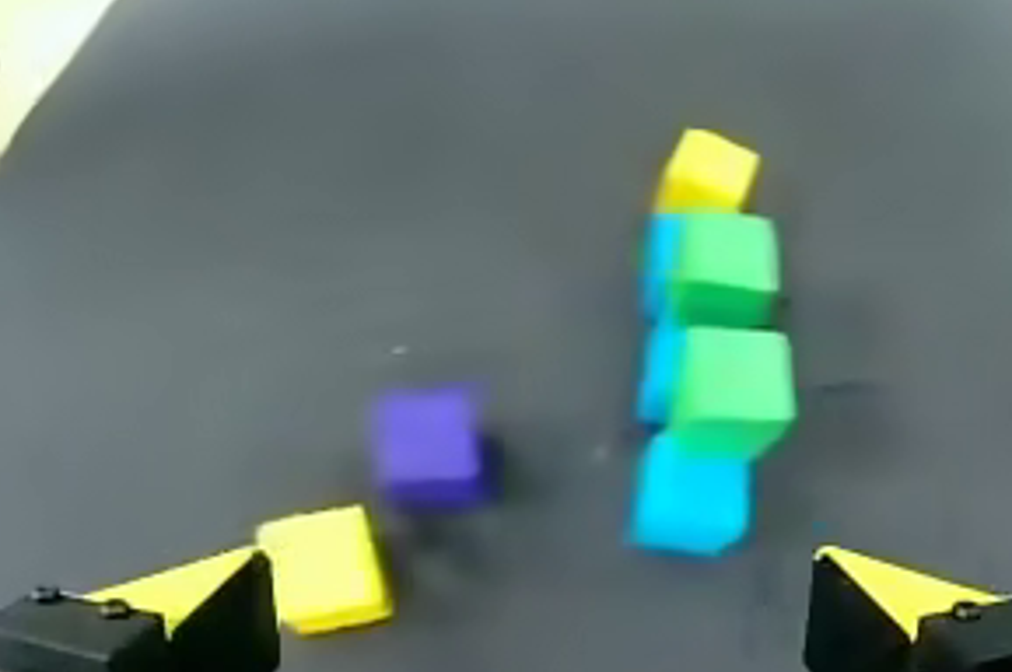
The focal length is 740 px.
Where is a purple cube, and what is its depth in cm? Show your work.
Location: (425, 439)
Edge pixels: (430, 390), (430, 509)
Span in pixels = 509 - 390 = 119 px
Real span ≈ 3.8 cm
Depth = focal length × real span / span in pixels = 740 × 3.8 / 119 = 23.6 cm
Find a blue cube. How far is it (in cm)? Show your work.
Location: (691, 509)
Edge pixels: (640, 489), (747, 508)
Span in pixels = √((747 - 640)² + (508 - 489)²) = 109 px
Real span ≈ 3.4 cm
Depth = focal length × real span / span in pixels = 740 × 3.4 / 109 = 23.1 cm
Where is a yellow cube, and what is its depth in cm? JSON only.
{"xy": [330, 586], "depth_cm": 19.1}
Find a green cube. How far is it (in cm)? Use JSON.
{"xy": [737, 376], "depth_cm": 20.8}
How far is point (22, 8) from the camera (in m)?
1.55
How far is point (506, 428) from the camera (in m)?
0.26
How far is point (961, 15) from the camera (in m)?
0.45
